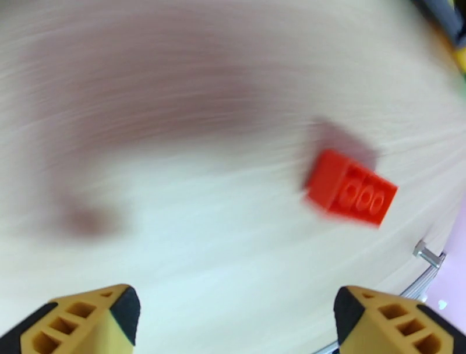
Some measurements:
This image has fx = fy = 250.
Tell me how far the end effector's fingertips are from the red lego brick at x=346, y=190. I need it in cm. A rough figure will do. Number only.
8
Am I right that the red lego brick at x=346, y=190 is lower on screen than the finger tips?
no
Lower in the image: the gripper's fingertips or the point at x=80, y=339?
the point at x=80, y=339
